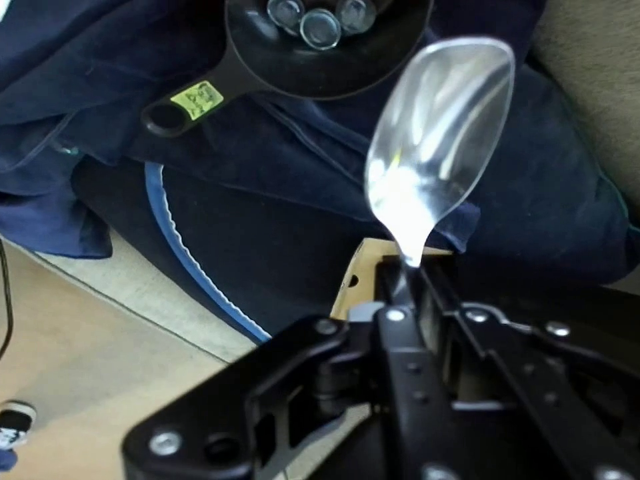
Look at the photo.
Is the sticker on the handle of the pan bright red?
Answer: No, the sticker on the handle is yellow-green.
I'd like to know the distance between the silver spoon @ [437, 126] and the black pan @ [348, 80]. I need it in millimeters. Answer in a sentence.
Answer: The silver spoon @ [437, 126] and the black pan @ [348, 80] are 108 mm apart.
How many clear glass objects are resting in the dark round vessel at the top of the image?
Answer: Three objects
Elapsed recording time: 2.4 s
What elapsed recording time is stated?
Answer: The stated elapsed recording time is 2.4 seconds.
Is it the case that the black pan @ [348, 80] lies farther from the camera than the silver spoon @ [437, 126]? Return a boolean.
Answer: true
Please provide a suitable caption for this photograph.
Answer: Robotic gripper holding a shiny utensil above dark blue fabric
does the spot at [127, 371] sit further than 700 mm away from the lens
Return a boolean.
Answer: true
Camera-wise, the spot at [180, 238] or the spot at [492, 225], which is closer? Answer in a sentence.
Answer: Depth-wise, of the spot at [180, 238] and the spot at [492, 225], the nearer is the spot at [492, 225].
